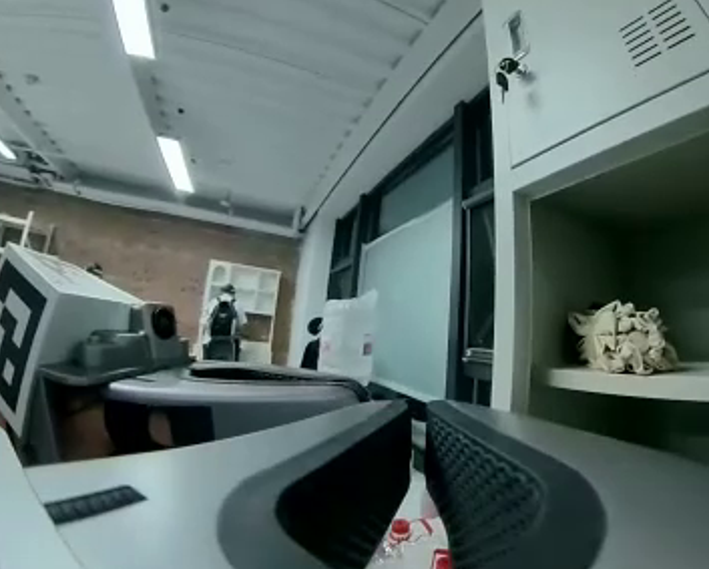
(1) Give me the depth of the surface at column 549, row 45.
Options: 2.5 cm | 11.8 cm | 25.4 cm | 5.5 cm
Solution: 25.4 cm
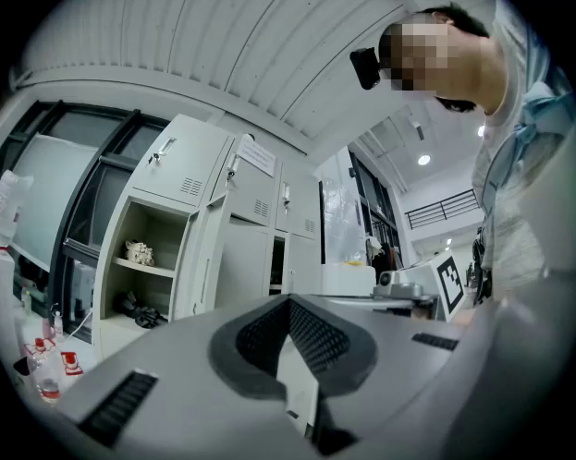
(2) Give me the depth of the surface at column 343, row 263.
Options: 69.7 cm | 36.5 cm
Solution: 69.7 cm
